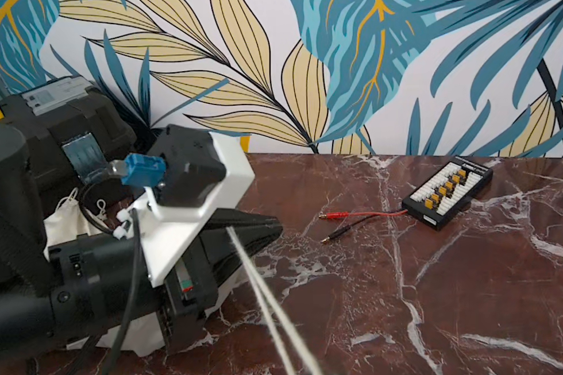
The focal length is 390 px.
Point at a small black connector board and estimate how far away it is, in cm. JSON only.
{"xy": [444, 194], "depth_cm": 58.6}
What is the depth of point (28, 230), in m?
0.199
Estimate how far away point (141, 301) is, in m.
0.244
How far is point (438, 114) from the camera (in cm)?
67.2
